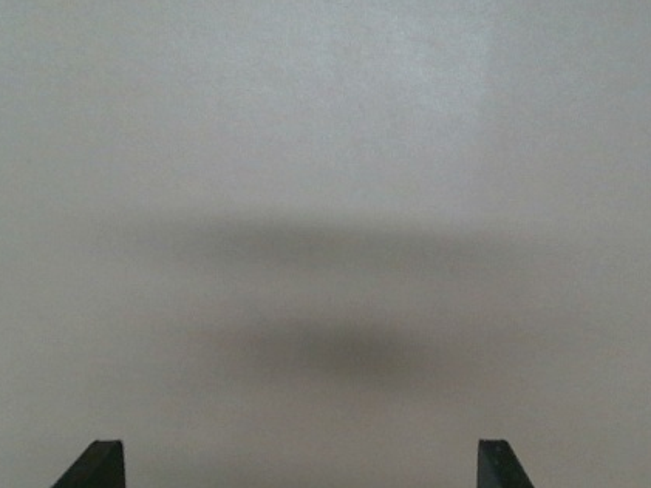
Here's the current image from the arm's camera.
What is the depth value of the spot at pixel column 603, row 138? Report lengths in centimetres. Around 40.7 centimeters.
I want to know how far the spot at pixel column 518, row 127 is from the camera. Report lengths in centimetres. Its depth is about 41.0 centimeters.
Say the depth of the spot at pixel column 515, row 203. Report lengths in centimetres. Estimated at 41.9 centimeters.
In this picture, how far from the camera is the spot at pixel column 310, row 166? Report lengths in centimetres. 42.4 centimeters from the camera.
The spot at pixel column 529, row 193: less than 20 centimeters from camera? no
